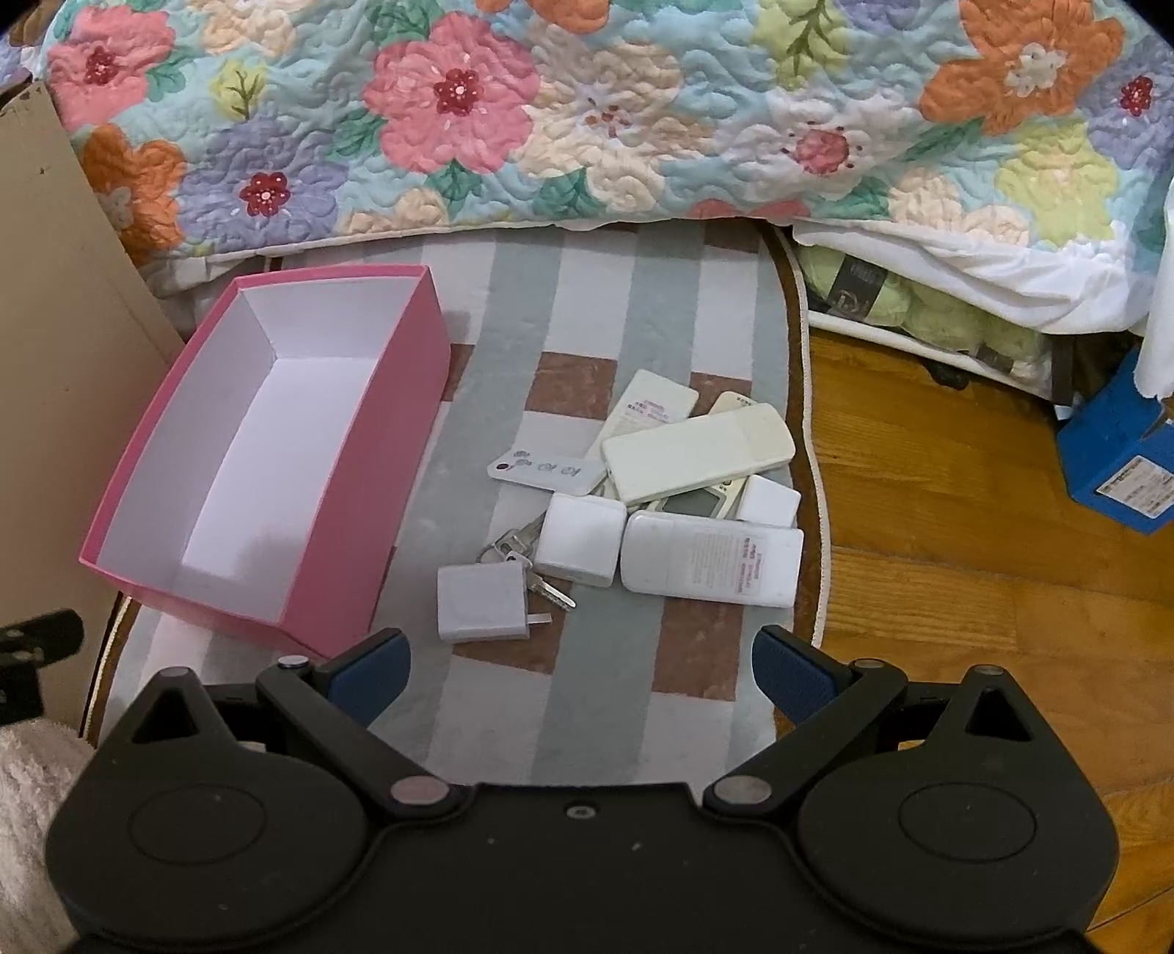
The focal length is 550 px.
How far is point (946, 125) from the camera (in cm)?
24.4
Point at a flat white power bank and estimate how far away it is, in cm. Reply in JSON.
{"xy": [712, 560], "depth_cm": 35.2}
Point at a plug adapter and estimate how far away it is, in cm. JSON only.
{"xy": [483, 604], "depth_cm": 33.5}
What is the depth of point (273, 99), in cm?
30.4
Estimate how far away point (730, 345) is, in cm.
46.4
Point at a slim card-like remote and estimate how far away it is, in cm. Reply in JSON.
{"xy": [547, 470], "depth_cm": 38.7}
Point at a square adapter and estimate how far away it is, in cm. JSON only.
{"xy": [577, 540], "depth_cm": 35.6}
